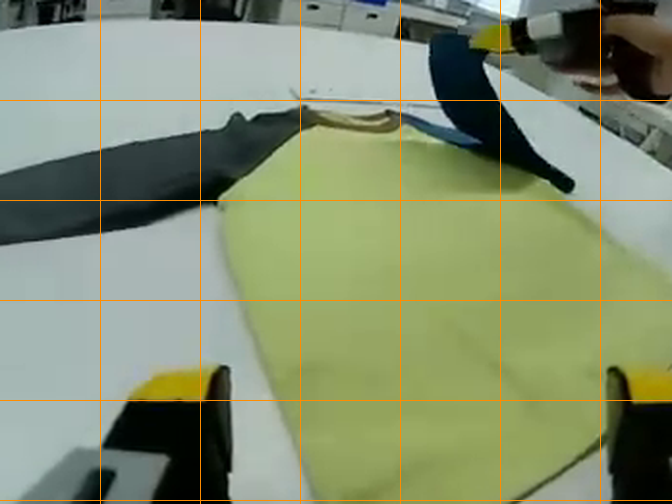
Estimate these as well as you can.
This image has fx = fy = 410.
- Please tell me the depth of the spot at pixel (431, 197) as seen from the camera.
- approx. 361 mm
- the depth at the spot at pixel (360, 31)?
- approx. 2297 mm
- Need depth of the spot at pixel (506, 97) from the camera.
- approx. 776 mm
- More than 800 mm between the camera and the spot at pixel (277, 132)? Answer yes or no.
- no
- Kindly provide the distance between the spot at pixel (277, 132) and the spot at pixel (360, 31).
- approx. 2269 mm
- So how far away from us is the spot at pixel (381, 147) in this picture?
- approx. 423 mm
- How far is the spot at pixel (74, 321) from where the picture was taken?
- approx. 197 mm
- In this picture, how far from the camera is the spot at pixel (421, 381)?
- approx. 205 mm
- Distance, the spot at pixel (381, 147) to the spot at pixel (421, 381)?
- approx. 282 mm
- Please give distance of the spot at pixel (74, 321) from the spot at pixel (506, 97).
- approx. 860 mm
